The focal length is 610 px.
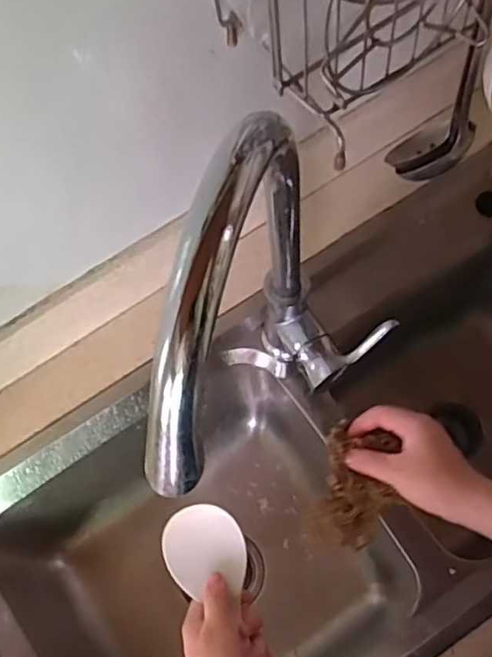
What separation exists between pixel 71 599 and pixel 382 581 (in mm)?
379

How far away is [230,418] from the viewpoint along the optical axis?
795 mm

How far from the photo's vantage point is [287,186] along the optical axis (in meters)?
0.414

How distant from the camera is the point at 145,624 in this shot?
696mm

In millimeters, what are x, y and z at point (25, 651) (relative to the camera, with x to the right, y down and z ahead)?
(-212, 307, 542)

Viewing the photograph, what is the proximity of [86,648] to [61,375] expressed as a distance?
1.025ft

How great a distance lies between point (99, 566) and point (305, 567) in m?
0.258

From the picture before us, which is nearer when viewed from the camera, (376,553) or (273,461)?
(376,553)

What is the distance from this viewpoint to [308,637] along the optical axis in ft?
2.244

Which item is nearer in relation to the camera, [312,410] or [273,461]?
[312,410]

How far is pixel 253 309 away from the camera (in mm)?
672

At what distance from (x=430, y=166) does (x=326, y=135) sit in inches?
6.42

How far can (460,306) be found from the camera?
763 mm

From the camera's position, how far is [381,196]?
0.688m

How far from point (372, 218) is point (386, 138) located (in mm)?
77

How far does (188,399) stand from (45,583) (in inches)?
20.81

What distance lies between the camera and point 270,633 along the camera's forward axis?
0.697 metres

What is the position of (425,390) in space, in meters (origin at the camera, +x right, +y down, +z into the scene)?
(0.235, 0.083, 0.778)

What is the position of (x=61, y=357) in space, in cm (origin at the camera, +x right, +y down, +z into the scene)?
(-18.3, 3.7, 64.4)

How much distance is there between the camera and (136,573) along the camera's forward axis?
72.1cm
